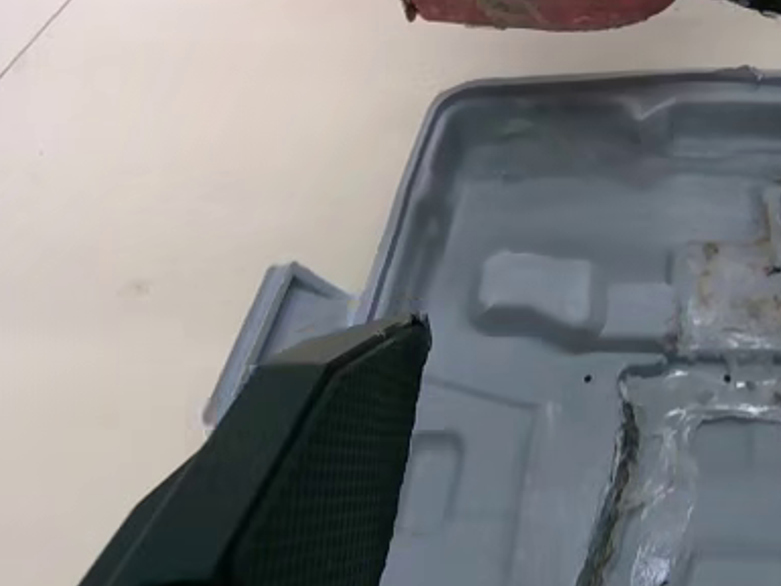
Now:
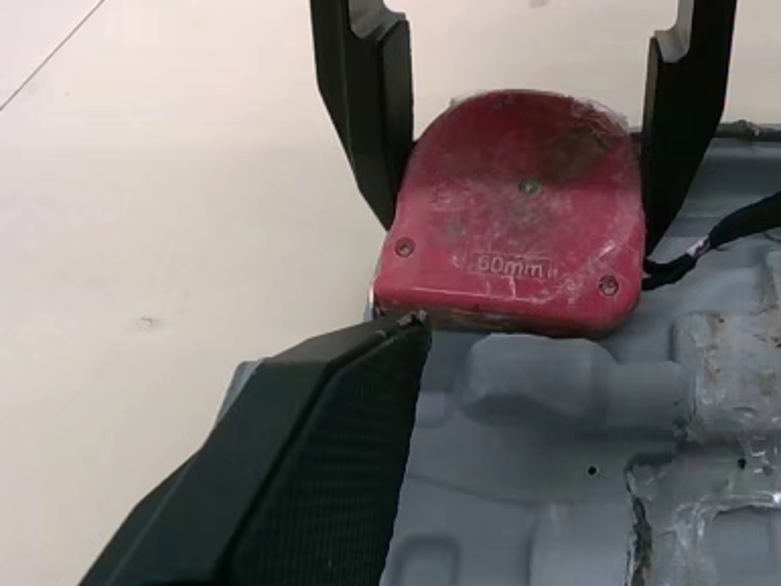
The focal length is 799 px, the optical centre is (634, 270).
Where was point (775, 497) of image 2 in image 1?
[756, 409]
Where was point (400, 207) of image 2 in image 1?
moved
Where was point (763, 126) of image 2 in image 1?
[766, 72]
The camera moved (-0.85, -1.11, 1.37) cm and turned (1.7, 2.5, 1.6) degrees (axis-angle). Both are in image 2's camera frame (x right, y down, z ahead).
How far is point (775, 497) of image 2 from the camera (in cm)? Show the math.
Match in image 1: (756, 409)
Lens distortion: small
Corrected for the turn = (756, 409) rotated by (-1.7, -2.5, -1.6) degrees = (725, 430)
Parallax in y = 430 - 497 = -67 px
Pixels from centre = 430 - 270 = 160 px
Depth = (focal length · move down - pixels from centre · move ahead) / parallax = (799 · (-1.11) - 160 · 1.37) / (-67) = (-886.89 - 219.2) / (-67) = -1106.09 / (-67) = 16.5 cm
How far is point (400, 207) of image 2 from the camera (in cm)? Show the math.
Match in image 1: it moved, so can't triangulate
Depth by eye ≈ 16.8 cm
